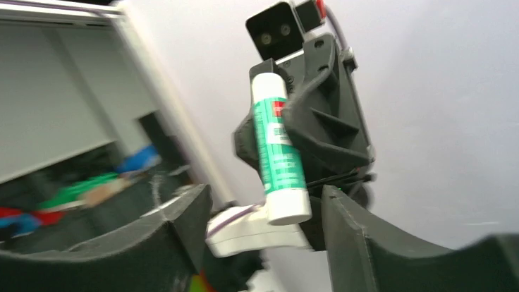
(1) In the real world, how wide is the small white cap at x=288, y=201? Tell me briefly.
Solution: Somewhere near 0.7 inches.
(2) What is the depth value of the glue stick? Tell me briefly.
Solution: Close to 5.4 inches.
